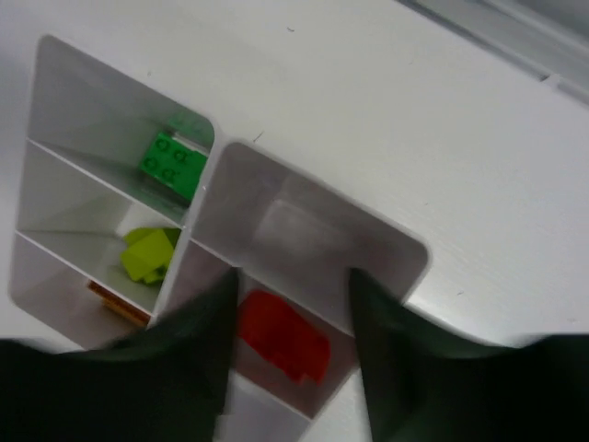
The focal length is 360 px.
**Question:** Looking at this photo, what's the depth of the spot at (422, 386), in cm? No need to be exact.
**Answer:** Its depth is about 6 cm.

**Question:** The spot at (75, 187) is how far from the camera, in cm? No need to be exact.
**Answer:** Approximately 22 cm.

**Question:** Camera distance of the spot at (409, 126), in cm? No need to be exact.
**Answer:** The depth is 27 cm.

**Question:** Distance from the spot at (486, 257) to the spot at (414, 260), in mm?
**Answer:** Roughly 149 mm.

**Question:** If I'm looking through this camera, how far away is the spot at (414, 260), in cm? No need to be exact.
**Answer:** Its depth is about 14 cm.

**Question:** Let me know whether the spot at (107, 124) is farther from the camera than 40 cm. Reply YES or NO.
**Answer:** NO

